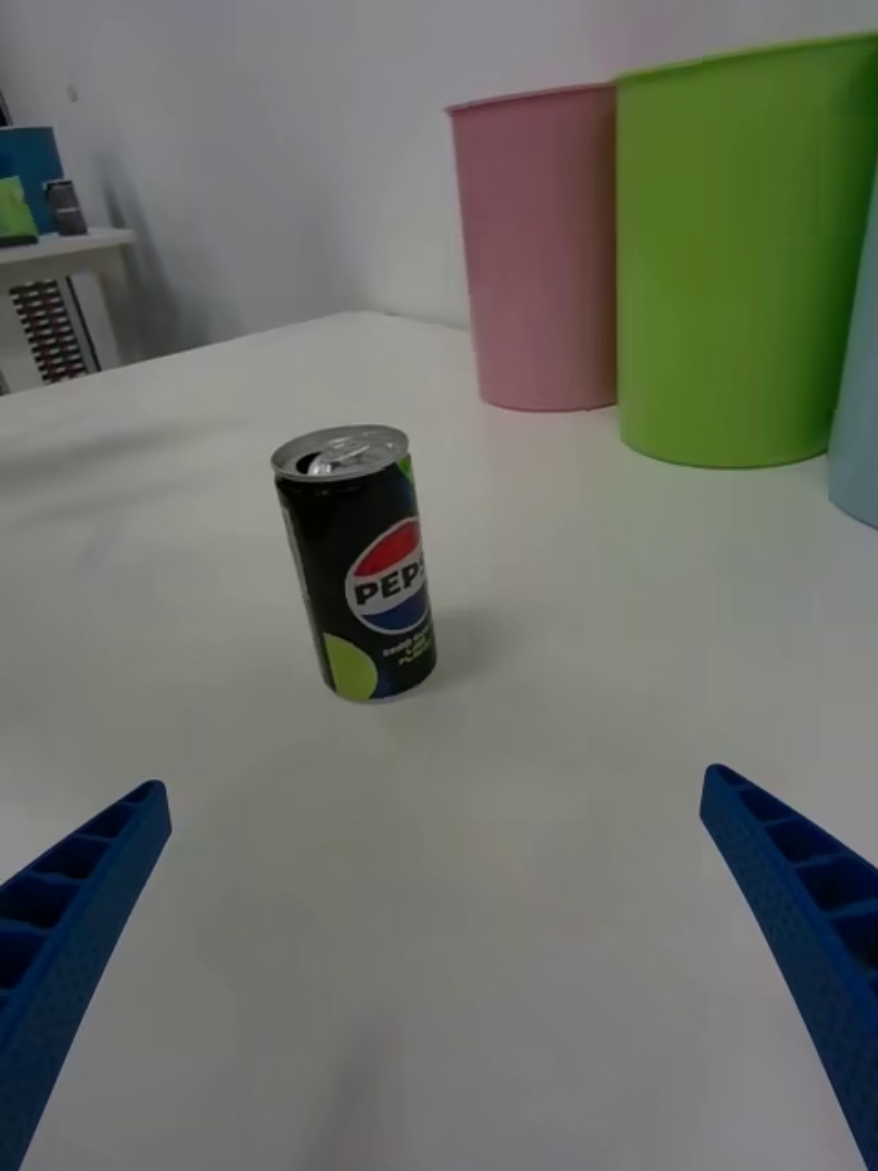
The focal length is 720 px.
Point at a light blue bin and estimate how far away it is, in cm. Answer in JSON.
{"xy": [849, 416], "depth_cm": 38.3}
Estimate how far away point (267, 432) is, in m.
0.633
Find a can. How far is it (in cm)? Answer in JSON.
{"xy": [352, 515], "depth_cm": 25.4}
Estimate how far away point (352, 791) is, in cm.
26.2
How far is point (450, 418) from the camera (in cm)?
61.0
